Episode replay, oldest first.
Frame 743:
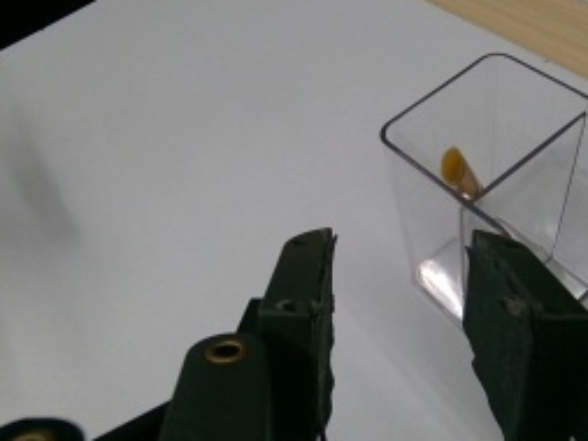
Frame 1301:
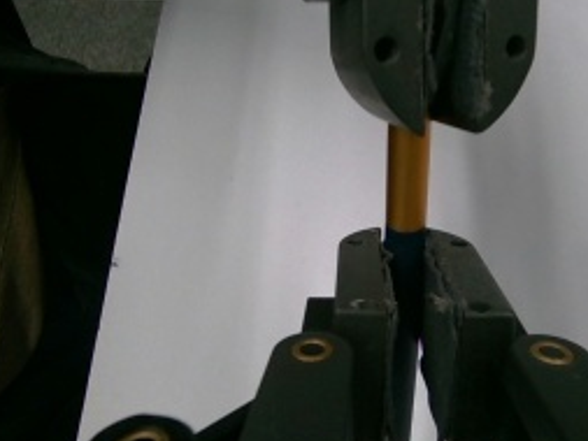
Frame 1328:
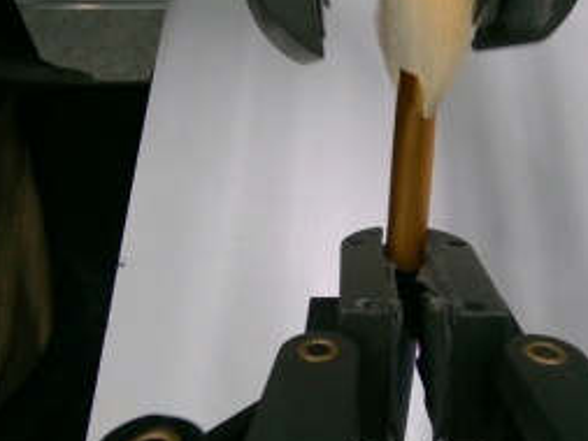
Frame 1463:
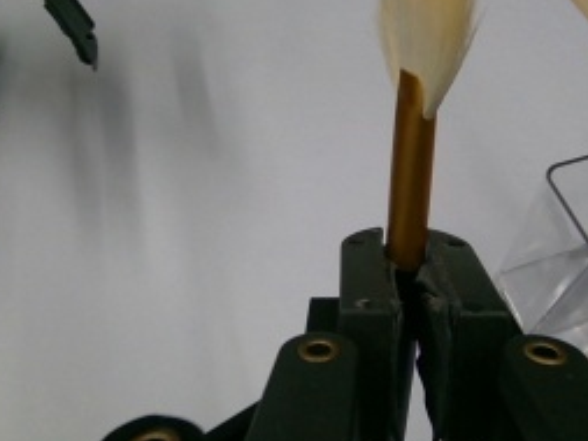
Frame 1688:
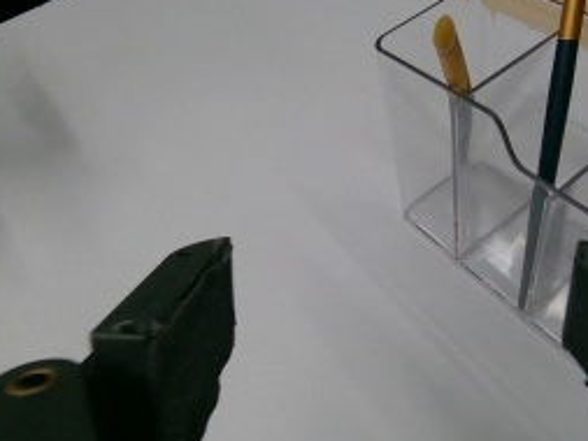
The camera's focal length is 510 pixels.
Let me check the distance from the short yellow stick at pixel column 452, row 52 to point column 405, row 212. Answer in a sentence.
That's roughly 12.5 centimetres.

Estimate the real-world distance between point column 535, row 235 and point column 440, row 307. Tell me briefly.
About 6.9 centimetres, straight-line.

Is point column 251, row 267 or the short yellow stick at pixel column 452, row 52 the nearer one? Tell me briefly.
Closer: the short yellow stick at pixel column 452, row 52

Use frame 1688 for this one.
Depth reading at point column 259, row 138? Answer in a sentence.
I'd estimate 33.1 centimetres.

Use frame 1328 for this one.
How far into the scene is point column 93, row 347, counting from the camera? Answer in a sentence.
The depth is 32.1 centimetres.

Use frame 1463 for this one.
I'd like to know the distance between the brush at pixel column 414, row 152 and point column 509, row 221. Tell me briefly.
24.2 centimetres

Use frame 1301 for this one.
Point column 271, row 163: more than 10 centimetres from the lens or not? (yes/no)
yes

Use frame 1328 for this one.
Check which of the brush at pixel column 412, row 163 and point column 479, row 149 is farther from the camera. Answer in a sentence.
I'd go with point column 479, row 149.

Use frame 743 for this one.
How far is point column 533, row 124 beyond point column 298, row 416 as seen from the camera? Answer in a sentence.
Point column 533, row 124 is 11.4 centimetres farther back.

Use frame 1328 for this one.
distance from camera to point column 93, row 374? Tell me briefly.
31.5 centimetres, roughly.

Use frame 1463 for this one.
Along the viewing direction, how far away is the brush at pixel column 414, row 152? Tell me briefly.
Estimated at 8.8 centimetres.

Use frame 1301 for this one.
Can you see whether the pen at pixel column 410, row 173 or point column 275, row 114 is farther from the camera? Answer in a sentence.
That would be point column 275, row 114.

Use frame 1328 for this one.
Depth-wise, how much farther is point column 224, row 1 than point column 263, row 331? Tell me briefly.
8.5 centimetres, approximately.

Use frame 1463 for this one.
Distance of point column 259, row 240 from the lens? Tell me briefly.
Depth: 31.6 centimetres.

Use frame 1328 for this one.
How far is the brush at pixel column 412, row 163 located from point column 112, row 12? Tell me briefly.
~133.5 centimetres

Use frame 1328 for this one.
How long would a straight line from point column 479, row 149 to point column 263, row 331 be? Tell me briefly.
Close to 12.7 centimetres.

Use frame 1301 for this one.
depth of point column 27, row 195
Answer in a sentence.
That's 33.7 centimetres.

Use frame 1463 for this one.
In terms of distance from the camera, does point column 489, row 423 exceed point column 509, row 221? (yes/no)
no

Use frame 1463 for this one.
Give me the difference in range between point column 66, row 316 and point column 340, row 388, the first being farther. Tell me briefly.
Something like 24.2 centimetres.

